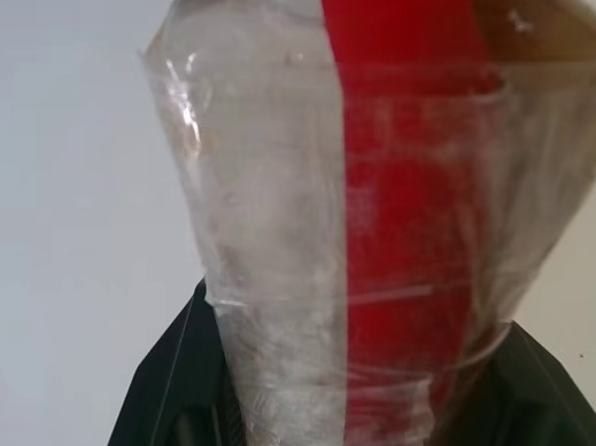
the spot at pixel <358, 437> distance from the spot at pixel <273, 352> (millimetres):
19
depth of the spot at pixel <358, 437> (millimetres):
69
lens-to-spot at pixel <273, 352> distance (millimetres):
67
sensor-to-spot at pixel <222, 378> distance (millimetres):
65
estimated depth of the spot at pixel <159, 372> (millimetres):
65
